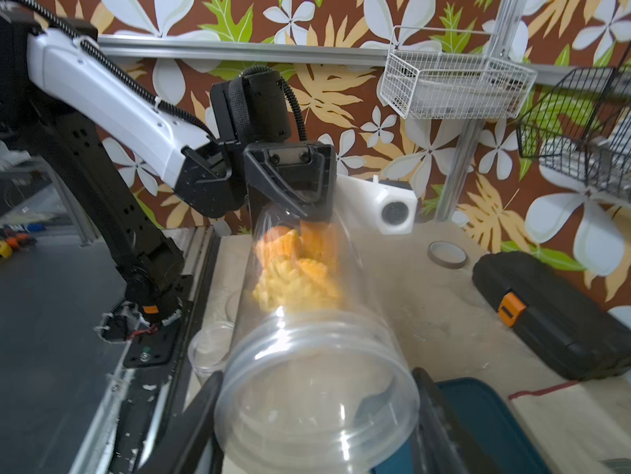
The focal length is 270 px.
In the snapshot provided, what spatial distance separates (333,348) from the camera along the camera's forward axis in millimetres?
76

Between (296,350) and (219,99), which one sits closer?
(296,350)

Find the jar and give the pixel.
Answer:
(315, 328)

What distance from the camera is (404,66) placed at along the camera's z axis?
534mm

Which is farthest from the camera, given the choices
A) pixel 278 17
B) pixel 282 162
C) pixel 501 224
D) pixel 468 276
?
pixel 501 224

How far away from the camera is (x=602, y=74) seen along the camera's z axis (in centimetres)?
41.9

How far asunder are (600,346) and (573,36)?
513mm

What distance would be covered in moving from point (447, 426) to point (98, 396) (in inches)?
19.86

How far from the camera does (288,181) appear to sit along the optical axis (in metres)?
0.187

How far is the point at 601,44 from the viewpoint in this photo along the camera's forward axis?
0.461m

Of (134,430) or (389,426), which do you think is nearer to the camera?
(389,426)

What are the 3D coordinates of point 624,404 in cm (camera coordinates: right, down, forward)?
(47.2, 23.8, 41.4)

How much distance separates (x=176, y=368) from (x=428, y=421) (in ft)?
1.508

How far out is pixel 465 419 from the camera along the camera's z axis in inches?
14.99

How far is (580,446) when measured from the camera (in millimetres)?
353

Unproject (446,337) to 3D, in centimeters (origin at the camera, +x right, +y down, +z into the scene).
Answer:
(24.1, 17.2, 49.4)

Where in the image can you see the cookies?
(294,267)

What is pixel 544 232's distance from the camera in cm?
58.1

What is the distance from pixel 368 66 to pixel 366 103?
74 millimetres
